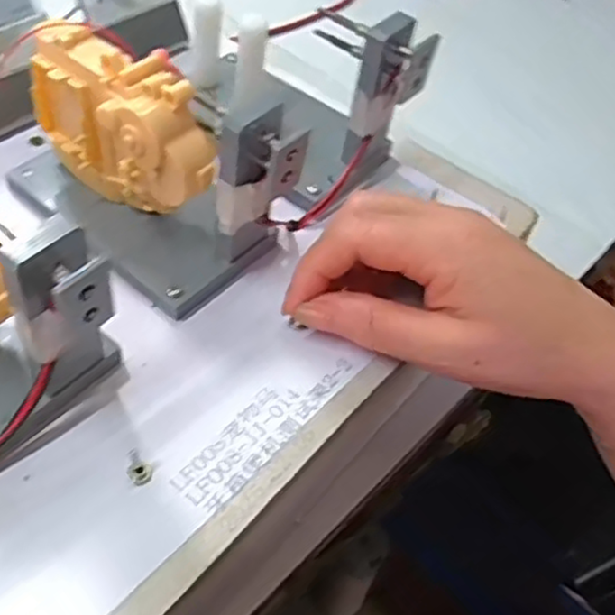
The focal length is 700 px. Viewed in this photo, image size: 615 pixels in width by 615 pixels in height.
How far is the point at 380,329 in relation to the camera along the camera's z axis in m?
0.290

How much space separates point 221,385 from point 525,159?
342mm

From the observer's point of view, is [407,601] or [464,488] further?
[407,601]

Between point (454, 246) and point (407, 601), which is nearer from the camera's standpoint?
point (454, 246)

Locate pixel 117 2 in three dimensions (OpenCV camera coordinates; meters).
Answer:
(-0.107, -0.171, 0.390)

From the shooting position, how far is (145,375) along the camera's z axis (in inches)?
11.22

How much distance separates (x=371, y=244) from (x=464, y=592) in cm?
65.3

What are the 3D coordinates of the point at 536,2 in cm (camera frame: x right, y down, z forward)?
(22.1, -29.6, 70.4)

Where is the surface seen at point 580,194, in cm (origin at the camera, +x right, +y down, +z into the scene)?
(19.4, -8.1, 52.0)

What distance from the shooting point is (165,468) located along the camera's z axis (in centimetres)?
26.0

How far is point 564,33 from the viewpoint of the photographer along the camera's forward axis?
2.230 ft

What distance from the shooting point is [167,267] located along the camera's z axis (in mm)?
318

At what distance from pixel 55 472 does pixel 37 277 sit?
7.9 centimetres

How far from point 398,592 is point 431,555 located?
0.245m

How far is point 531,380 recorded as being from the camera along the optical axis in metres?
0.284

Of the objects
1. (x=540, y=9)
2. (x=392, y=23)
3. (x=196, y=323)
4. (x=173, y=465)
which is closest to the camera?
(x=173, y=465)

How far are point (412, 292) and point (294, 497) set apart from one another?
0.108 metres

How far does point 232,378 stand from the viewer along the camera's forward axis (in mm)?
289

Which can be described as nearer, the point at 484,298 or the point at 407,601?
the point at 484,298

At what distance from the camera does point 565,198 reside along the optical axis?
517 millimetres

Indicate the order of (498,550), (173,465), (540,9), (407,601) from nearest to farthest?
1. (173,465)
2. (540,9)
3. (498,550)
4. (407,601)

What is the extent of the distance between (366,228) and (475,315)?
2.15 inches

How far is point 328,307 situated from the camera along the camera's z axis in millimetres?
295
